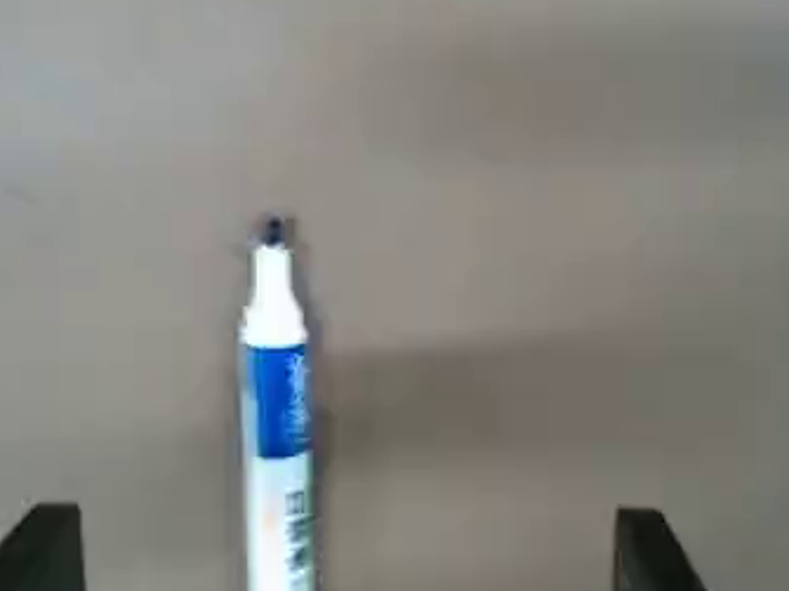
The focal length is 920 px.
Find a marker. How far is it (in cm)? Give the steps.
Pixel: (279, 519)
Opposite edges: (243, 483), (314, 481)
Apparent size = sqrt((314 - 243)^2 + (483 - 481)^2) = 71 px
Actual size: about 1.8 cm
Distance = focal length * actual size / apparent size = 920 * 1.8 / 71 = 23.3 cm
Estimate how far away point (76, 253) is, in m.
0.24
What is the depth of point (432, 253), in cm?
23.7
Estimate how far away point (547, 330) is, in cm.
24.0
